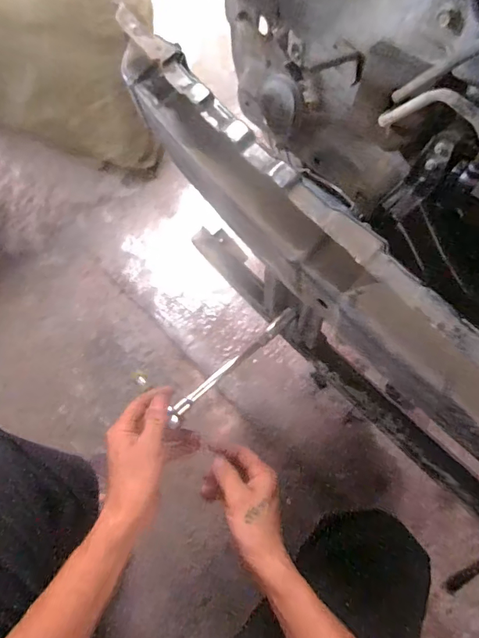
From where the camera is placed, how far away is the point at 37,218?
3.842 feet

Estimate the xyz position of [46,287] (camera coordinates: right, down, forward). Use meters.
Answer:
(-0.477, -0.077, 1.068)

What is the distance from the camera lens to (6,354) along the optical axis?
3.252 ft

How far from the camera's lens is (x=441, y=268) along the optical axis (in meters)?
0.496

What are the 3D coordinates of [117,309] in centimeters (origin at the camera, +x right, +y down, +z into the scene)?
(-29.3, -2.2, 103.7)

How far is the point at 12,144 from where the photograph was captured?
1272mm

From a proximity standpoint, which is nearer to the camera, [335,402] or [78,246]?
[335,402]

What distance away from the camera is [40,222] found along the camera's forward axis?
3.825 ft

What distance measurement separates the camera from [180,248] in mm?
1102

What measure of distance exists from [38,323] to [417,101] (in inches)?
36.32

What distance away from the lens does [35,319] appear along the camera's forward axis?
3.369ft

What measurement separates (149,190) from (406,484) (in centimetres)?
93.8

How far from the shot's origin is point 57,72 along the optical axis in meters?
1.040

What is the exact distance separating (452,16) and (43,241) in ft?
3.429

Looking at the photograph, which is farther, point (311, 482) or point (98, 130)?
point (98, 130)

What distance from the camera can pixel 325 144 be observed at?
0.511 m

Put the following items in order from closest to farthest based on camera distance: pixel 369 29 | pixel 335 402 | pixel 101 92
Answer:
pixel 369 29
pixel 335 402
pixel 101 92

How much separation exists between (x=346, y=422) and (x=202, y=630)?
0.465 meters

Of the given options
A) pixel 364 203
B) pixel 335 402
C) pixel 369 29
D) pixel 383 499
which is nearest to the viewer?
pixel 369 29

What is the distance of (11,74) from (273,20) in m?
0.841

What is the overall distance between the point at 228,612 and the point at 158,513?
0.695 ft

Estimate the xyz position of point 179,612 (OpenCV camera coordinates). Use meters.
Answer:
(-0.108, 0.531, 0.782)

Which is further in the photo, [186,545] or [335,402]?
[335,402]
